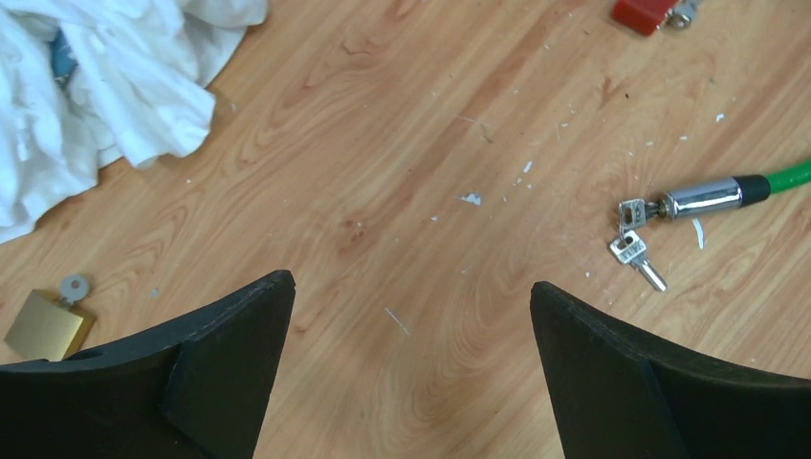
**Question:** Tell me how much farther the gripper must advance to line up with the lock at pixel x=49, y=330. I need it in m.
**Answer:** 0.043 m

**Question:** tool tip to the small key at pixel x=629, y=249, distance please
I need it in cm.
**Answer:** 16.9 cm

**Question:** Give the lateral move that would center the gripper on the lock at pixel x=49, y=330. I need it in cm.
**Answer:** left by 25.1 cm

